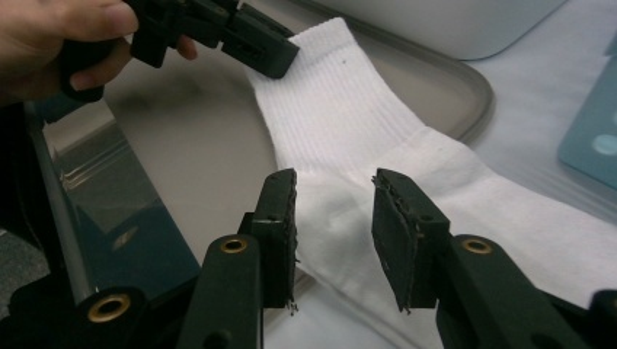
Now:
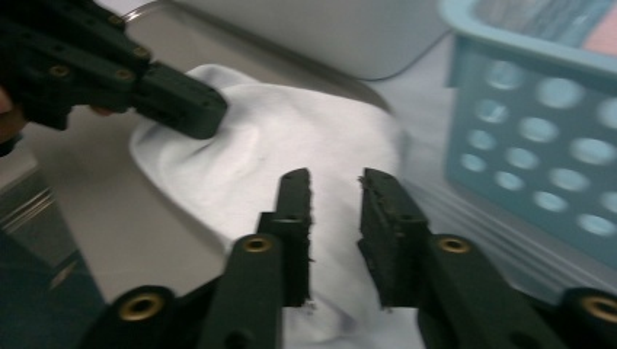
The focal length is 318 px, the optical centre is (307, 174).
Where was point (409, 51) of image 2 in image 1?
[516, 31]
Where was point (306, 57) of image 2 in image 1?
[397, 32]
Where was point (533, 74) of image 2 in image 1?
out of view
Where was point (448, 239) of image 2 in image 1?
on the gripper
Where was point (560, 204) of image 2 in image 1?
out of view
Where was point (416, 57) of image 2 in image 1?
[519, 38]
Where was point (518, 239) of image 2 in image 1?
out of view
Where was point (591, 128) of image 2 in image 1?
out of view
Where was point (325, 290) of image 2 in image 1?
hidden
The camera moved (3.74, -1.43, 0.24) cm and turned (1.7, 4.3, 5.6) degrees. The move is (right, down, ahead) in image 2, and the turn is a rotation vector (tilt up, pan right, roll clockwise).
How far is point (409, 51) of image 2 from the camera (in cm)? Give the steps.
In image 1: (516, 31)
Lens distortion: small
Without the rotation = (516, 31) rotated by (-1.7, -4.3, -5.6) degrees = (468, 31)
Disparity in x = 468 − 409 = 59 px
Pixels from centre = 468 − 307 = 161 px
Depth = (focal length × move right − pixels from centre × move ahead) / disparity = (318 × 3.74 − 161 × 0.24) / 59 = (1189.32 − 38.64) / 59 = 1150.68 / 59 = 19.5 cm
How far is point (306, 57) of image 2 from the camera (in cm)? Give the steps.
In image 1: (397, 32)
Lens distortion: small
Without the rotation = (397, 32) rotated by (-1.7, -4.3, -5.6) degrees = (357, 39)
Disparity in x = 357 − 306 = 51 px
Pixels from centre = 357 − 307 = 50 px
Depth = (focal length × move right − pixels from centre × move ahead) / disparity = (318 × 3.74 − 50 × 0.24) / 51 = (1189.32 − 12) / 51 = 1177.32 / 51 = 23.1 cm
